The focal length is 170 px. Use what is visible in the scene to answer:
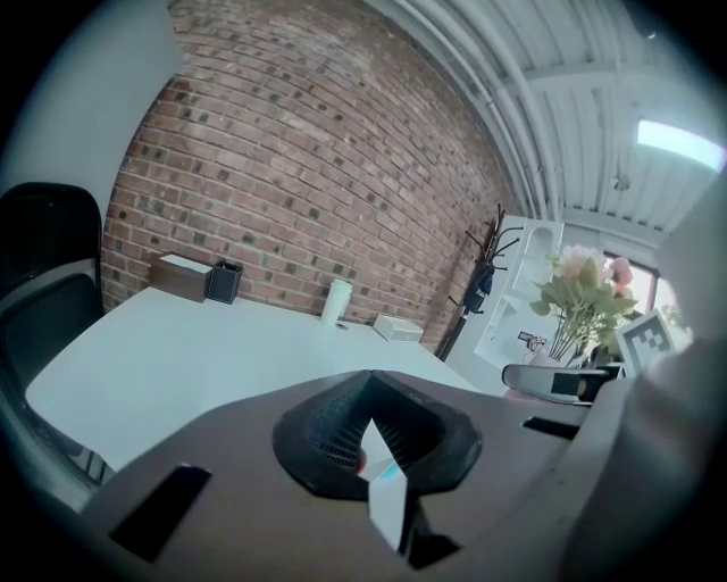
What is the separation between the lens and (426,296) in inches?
43.65

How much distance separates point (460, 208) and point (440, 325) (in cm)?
90.2

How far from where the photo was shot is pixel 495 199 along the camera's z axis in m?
1.232

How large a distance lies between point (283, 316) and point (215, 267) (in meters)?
0.292

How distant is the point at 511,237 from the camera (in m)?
1.040

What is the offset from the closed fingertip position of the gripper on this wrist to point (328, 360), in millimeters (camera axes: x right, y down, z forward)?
(-119, 160, 375)

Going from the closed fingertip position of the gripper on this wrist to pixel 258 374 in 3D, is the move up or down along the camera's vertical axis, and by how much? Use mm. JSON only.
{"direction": "down", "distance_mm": 136}

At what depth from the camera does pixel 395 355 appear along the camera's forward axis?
2.253 feet

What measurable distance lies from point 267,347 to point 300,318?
0.240 metres

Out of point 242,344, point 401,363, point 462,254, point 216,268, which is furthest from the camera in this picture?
point 462,254

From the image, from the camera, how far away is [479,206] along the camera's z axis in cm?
113.0

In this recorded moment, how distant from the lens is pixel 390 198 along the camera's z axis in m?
0.753

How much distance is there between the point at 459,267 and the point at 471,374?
823 millimetres

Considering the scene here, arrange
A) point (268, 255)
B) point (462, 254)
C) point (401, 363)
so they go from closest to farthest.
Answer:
point (268, 255) < point (401, 363) < point (462, 254)

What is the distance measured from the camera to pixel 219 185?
1.388 ft

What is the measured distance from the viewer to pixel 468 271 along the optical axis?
4.269 feet

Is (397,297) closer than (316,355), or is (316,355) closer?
(316,355)

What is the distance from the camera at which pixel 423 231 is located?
3.009 feet

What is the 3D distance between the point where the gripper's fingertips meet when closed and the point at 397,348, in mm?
702

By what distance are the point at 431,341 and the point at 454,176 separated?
122.6 centimetres

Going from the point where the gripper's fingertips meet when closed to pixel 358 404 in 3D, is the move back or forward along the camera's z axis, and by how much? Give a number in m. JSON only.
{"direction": "back", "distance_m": 0.018}

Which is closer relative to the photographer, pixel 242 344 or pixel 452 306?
pixel 242 344

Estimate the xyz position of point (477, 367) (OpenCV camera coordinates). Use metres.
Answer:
(0.831, 0.583, 1.083)

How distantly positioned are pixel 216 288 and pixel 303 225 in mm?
382

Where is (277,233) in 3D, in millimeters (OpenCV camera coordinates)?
(-328, -209, 580)

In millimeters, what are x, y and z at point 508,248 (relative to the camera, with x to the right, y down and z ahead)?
(1085, -316, 1072)

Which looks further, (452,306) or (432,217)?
(452,306)
